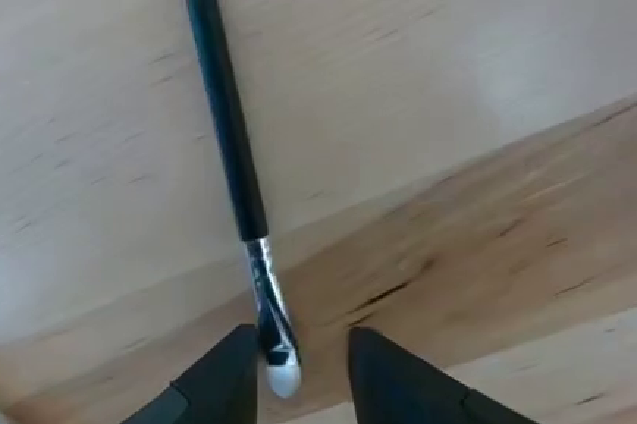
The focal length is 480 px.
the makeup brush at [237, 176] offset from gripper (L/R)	1.6 centimeters to the left
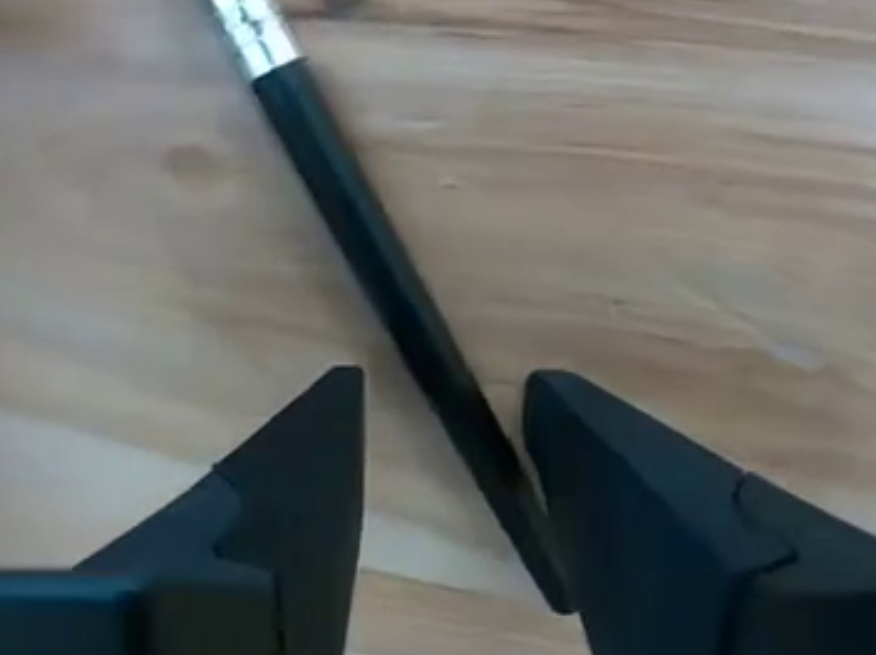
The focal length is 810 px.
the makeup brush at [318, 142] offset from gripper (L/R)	1.9 centimeters to the left
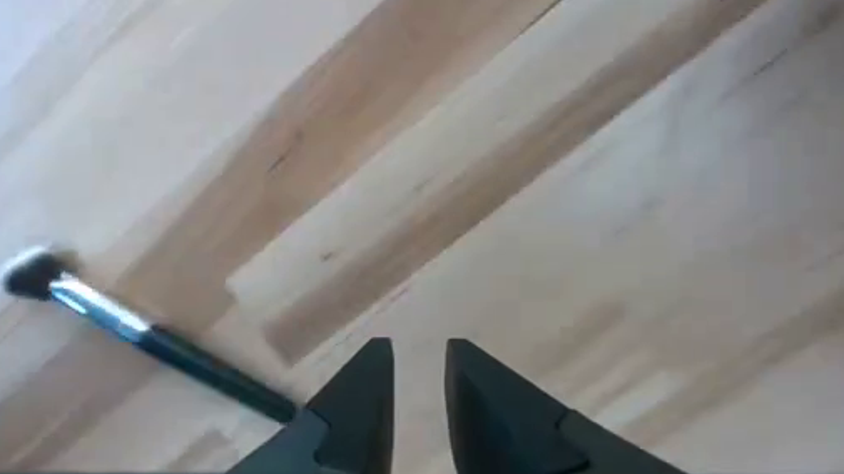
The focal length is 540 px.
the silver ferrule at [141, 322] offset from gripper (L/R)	10.7 centimeters to the left
